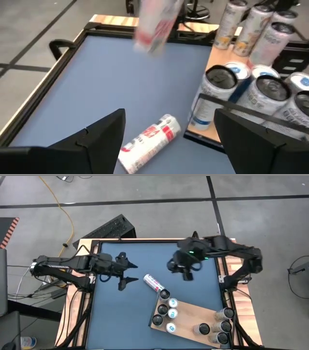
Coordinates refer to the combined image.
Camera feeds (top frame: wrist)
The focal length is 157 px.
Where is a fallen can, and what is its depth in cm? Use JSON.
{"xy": [151, 142], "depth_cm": 33.8}
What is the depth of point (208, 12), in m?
2.518
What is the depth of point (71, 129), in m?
0.406
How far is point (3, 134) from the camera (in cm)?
37.5
